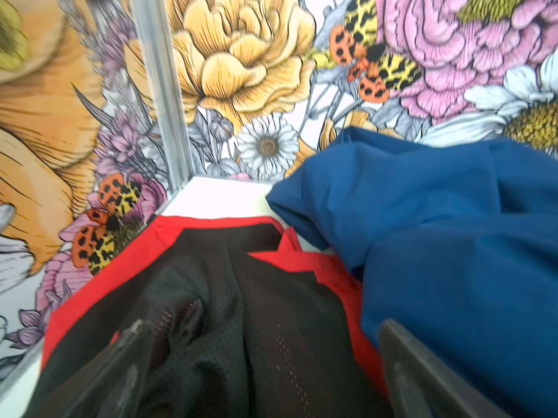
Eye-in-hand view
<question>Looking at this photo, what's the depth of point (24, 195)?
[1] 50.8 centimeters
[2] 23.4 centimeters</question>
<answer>[2]</answer>
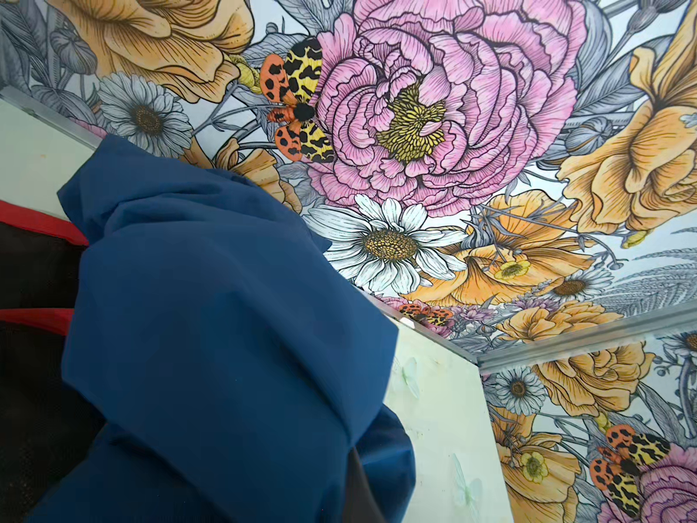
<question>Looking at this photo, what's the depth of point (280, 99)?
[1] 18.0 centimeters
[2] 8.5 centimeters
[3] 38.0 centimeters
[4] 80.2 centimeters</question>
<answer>[3]</answer>
